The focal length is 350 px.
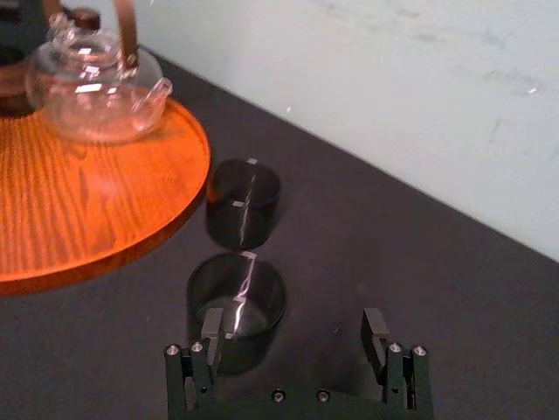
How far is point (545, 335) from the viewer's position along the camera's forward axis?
1.029 feet

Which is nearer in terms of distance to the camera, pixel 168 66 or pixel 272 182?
pixel 272 182

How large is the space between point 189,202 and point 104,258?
0.09 m

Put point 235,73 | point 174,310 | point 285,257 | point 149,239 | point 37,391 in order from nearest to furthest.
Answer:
point 37,391, point 174,310, point 149,239, point 285,257, point 235,73

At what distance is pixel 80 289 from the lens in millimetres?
263

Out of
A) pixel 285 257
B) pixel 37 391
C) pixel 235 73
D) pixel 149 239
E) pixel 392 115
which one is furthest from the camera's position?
pixel 235 73

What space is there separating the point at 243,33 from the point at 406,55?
0.768 ft

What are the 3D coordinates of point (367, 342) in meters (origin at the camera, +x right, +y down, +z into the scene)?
(0.041, 0.061, 0.165)

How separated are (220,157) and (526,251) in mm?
375

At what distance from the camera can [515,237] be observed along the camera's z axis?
422 millimetres

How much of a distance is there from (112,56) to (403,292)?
1.208ft

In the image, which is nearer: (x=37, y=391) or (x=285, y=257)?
(x=37, y=391)

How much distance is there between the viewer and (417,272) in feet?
1.12

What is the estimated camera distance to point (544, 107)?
13.39 inches

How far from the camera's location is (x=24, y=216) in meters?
0.30

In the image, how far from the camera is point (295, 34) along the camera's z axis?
17.51 inches

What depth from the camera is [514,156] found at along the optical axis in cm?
37.8

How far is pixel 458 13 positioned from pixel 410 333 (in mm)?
312

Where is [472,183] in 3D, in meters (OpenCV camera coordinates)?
(0.234, -0.039, 0.418)

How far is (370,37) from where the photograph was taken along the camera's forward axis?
396 mm

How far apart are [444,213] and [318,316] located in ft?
0.76

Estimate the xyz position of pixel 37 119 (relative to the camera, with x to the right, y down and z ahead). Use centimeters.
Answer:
(-28.5, -11.2, 39.9)

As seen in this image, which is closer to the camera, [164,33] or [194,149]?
[194,149]
